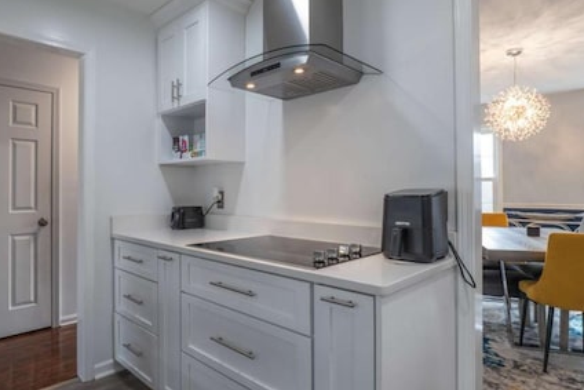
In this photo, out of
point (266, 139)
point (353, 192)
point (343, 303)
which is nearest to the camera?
point (343, 303)

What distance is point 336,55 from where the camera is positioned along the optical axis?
1.61m

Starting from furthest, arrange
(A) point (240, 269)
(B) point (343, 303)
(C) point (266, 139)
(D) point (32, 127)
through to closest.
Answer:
(D) point (32, 127) > (C) point (266, 139) > (A) point (240, 269) > (B) point (343, 303)

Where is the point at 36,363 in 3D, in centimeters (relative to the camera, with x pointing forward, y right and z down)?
(241, -171, 111)

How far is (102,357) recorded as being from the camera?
2283 millimetres

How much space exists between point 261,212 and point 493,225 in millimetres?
2981

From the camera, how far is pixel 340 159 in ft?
6.22

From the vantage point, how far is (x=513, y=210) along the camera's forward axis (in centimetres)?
521

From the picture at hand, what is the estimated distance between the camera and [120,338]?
2276 millimetres

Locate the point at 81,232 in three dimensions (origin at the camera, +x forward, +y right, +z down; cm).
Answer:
(221, -130, 22)

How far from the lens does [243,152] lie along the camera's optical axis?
237 cm

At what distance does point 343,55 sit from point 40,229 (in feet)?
9.09

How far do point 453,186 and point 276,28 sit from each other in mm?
1069

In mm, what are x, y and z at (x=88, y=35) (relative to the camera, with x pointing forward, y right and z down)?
(2184, -1273, -1002)

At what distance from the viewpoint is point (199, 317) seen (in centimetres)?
168

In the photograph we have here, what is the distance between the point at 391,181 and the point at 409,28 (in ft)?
2.24

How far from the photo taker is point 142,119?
247cm

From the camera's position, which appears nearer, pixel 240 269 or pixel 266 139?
pixel 240 269

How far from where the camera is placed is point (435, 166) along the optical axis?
5.18 feet

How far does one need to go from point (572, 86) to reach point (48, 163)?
571 cm

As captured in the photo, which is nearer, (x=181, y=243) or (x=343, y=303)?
(x=343, y=303)

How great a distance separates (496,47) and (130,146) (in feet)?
10.4
